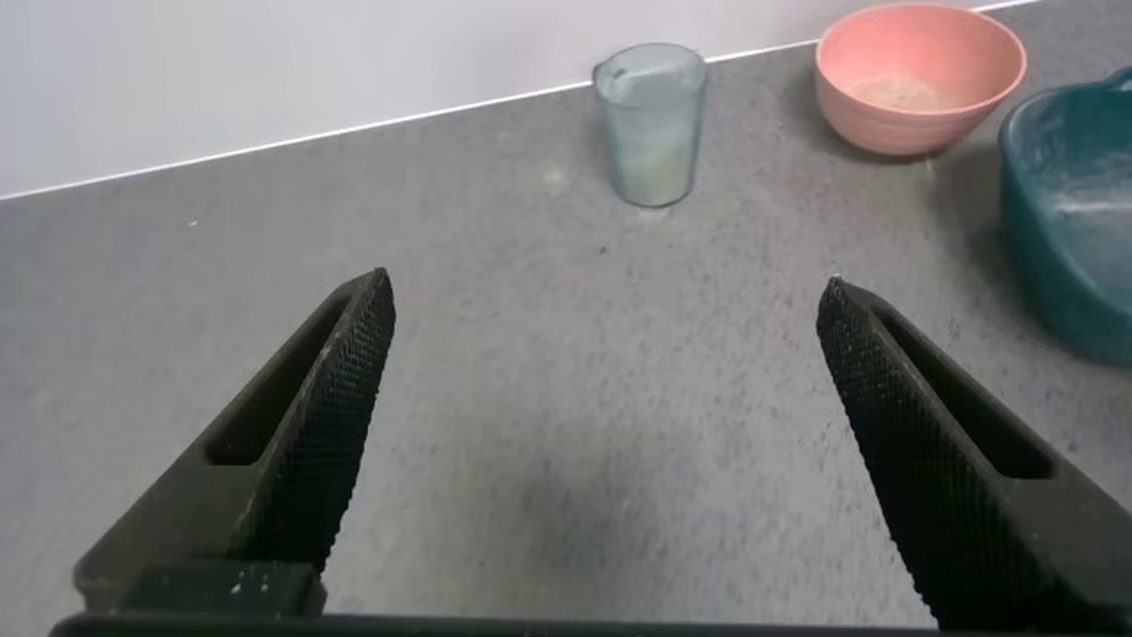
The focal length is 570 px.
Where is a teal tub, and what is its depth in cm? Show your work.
Position in the image: (1079, 213)
Opposite edges: (1064, 85), (1064, 344)
Size in the image = 344 − 85 = 259 px
Physical size ≈ 17.6 cm
Distance = focal length × physical size / size in the image = 570 × 17.6 / 259 = 38.7 cm
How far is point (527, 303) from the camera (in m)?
0.464
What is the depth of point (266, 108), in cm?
62.5
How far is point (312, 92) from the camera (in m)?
0.611
